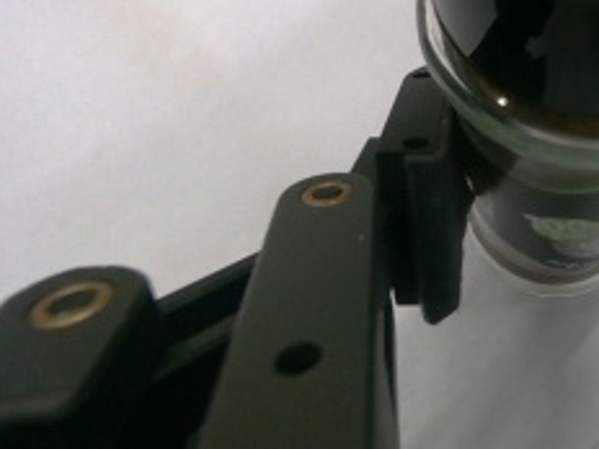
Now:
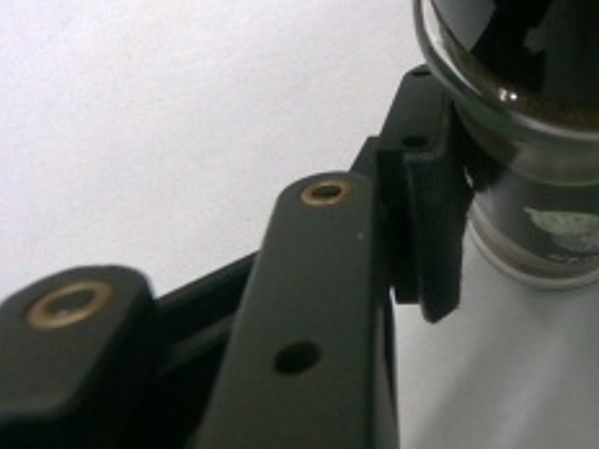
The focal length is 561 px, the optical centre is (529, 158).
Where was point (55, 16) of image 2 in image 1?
out of view
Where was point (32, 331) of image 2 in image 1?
on the gripper
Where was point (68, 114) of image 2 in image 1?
out of view
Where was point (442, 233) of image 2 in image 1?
on the gripper
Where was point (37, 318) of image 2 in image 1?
on the gripper
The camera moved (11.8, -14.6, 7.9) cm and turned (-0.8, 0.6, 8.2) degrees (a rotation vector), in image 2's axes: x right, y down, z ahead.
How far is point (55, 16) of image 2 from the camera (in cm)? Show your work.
Same point in image 1: out of view, so can't triangulate
Depth ≈ 15.6 cm
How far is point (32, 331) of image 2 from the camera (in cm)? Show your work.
Same point in image 1: it moves with the camera, so can't triangulate
Depth ≈ 3.5 cm
